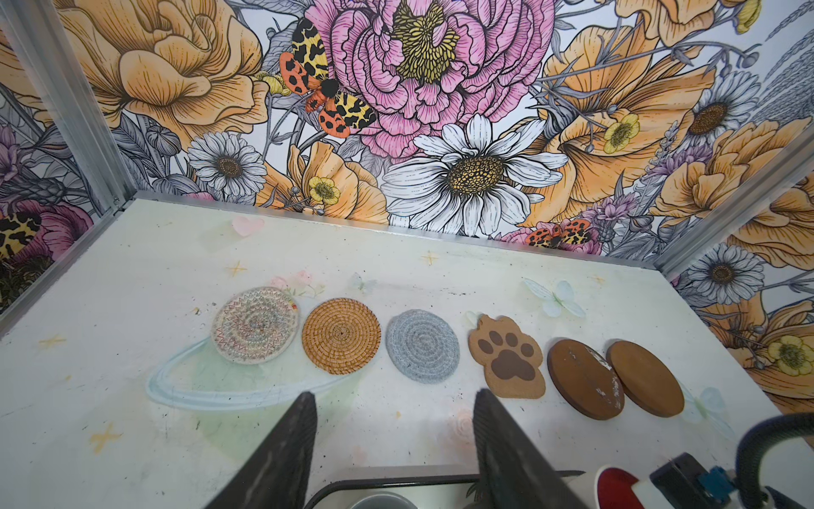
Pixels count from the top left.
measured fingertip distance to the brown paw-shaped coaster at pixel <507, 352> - 39 centimeters
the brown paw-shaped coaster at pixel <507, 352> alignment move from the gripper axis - right by 17 centimeters; down by 24 centimeters
